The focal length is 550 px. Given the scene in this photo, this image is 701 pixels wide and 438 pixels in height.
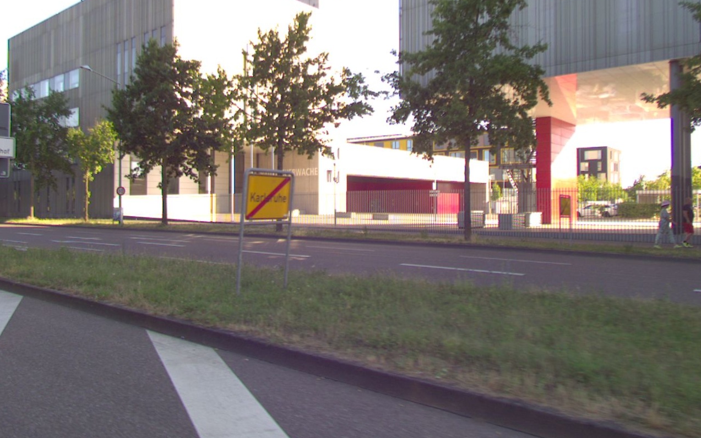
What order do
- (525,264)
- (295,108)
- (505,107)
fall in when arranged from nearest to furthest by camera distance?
(525,264), (505,107), (295,108)

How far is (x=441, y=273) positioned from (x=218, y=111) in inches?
759

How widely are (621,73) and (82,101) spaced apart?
48484 mm

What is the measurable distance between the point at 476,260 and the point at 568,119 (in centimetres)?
2709

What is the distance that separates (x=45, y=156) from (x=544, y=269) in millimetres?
44057

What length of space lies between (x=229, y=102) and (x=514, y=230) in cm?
1524

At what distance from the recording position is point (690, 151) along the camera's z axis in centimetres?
2515

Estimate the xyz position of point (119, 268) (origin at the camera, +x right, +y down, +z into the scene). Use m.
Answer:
(-4.49, 0.93, 10.46)

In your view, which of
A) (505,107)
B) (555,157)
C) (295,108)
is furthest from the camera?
(555,157)

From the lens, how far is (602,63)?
24007mm

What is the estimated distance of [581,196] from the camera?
24.4 meters

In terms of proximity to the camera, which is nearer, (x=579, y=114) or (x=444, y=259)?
(x=444, y=259)

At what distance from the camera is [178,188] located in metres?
55.1

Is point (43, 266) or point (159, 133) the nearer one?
point (43, 266)

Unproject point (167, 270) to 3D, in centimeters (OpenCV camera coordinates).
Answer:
(-332, 91, 985)

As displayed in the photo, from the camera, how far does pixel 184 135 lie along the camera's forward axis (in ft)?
118

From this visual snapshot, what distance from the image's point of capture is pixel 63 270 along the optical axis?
32.3 feet

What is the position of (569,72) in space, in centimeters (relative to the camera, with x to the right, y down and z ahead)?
(971, -637, 2484)

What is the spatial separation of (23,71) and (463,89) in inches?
2449

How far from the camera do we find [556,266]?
1351cm

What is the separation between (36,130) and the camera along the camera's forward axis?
4317cm

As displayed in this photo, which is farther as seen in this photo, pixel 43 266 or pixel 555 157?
pixel 555 157

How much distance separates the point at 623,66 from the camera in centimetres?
2368
